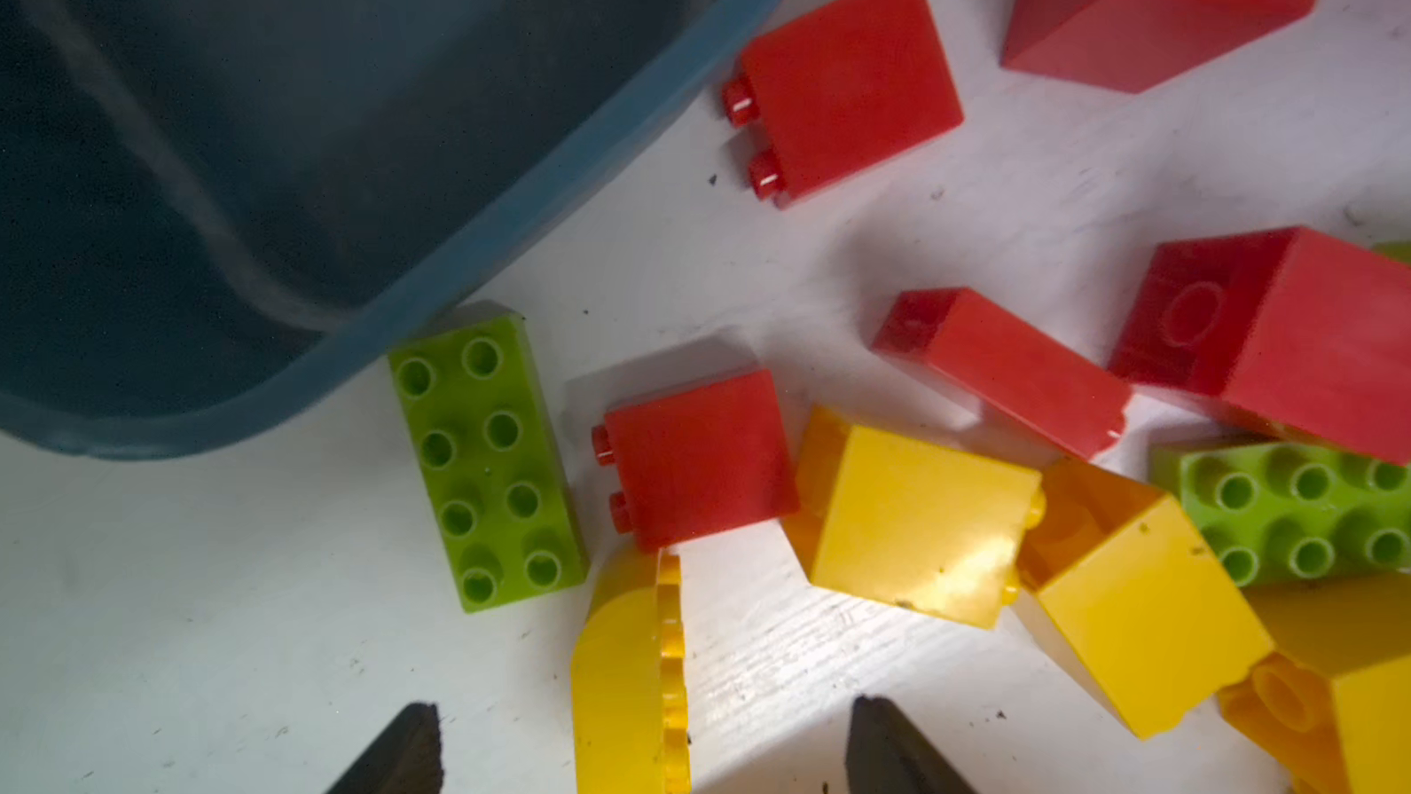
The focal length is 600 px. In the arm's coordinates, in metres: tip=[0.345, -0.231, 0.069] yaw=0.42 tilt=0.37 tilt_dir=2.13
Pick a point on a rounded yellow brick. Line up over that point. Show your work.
Rounded yellow brick: at (626, 727)
Where the gripper would land: (660, 645)
Gap right in the image ~ -0.007 m
Gap up in the image ~ -0.016 m
Image right, in the arm's axes = (cos(yaw), sin(yaw)) = (cos(0.42), sin(0.42)) = (0.913, 0.408)
Image up, in the arm's axes = (-sin(yaw), cos(yaw)) = (-0.408, 0.913)
Move = gap right * image right + gap up * image up = -0.007 * (0.913, 0.408) + (-0.016) * (-0.408, 0.913) = (0.000, -0.017) m
Goal = tip + move = (0.345, -0.231) + (0.000, -0.017) = (0.345, -0.248) m
Length of the move = sqrt(0.000**2 + (-0.017)**2) = 0.017 m
Already lined up (within 0.02 m)? 0.017 < 0.02, so yes
